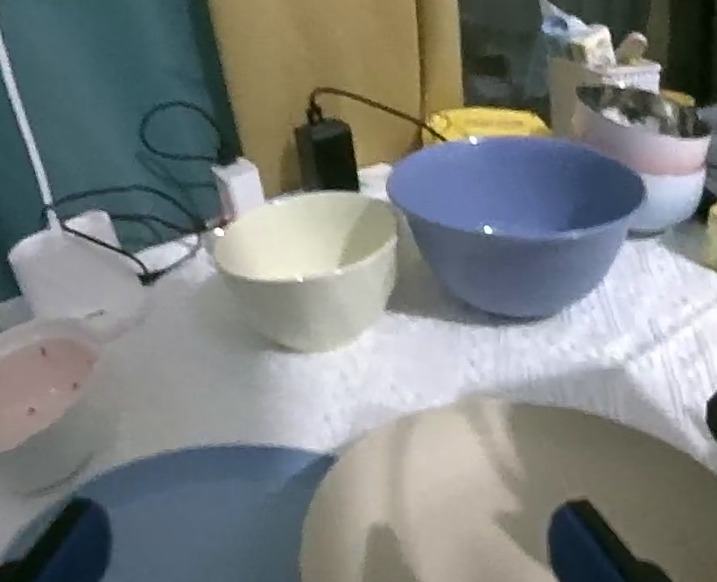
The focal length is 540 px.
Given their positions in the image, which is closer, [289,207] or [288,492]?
[288,492]

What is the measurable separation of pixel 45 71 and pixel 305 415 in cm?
33.9

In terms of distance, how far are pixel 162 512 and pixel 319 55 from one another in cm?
38.7

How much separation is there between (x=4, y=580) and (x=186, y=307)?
343 mm

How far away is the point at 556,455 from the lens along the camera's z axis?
0.742ft

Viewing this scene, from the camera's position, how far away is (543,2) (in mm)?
513

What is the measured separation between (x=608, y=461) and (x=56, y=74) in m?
0.461

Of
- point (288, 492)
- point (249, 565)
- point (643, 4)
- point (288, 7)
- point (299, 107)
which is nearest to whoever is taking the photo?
point (249, 565)

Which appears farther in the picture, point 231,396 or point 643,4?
point 643,4

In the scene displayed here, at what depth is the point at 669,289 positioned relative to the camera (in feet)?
1.132

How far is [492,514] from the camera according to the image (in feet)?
0.668

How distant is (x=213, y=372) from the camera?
13.01 inches

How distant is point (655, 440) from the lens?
217 mm

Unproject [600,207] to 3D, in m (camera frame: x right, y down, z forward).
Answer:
(0.170, -0.062, 0.350)

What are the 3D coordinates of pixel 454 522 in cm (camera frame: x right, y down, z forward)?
(3.9, 9.1, 19.7)

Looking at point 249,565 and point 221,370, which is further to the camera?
point 221,370

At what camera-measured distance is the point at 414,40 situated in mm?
468

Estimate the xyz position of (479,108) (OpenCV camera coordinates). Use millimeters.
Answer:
(122, -185, 512)

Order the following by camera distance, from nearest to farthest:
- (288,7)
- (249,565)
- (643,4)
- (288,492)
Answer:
(249,565), (288,492), (288,7), (643,4)

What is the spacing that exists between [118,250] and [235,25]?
0.682ft

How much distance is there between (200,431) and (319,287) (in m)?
0.105

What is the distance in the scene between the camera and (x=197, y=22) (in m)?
0.426

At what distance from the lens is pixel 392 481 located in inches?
7.84
